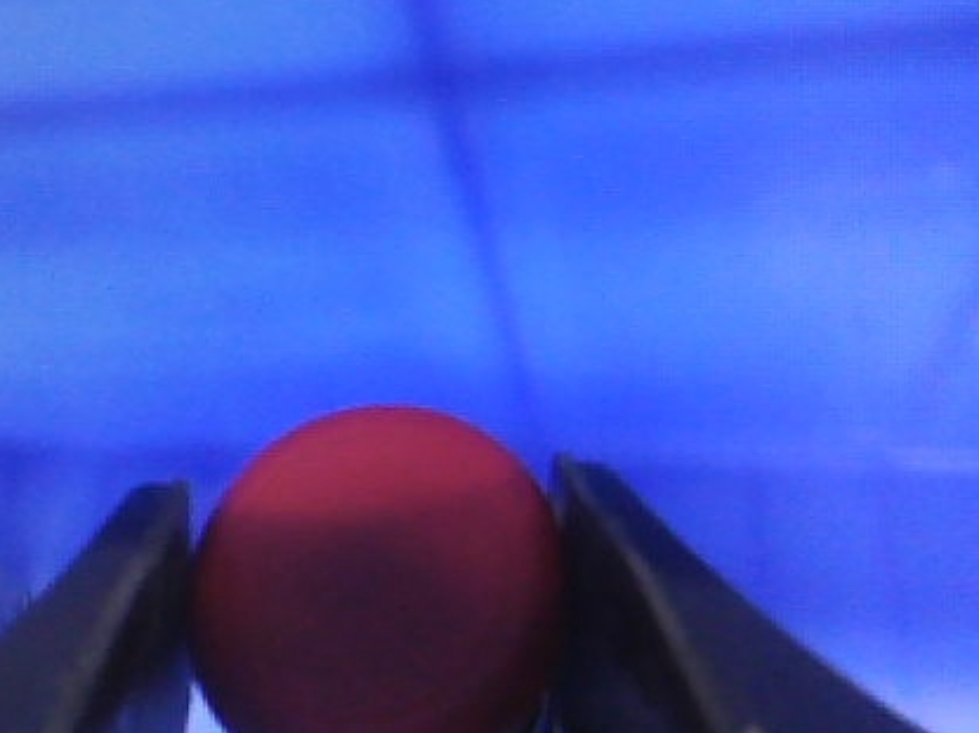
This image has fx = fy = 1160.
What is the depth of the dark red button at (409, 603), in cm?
10.2
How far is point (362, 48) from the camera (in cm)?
11.9
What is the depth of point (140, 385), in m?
0.208
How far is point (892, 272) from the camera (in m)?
0.154
